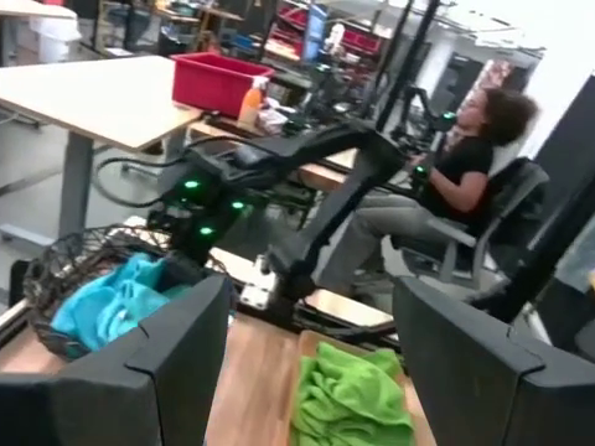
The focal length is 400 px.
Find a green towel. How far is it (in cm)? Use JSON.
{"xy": [348, 413], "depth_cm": 56.7}
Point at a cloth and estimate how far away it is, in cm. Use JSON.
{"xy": [104, 310], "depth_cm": 59.1}
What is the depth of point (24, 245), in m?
2.096
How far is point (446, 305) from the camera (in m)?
0.086
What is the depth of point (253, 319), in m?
0.800
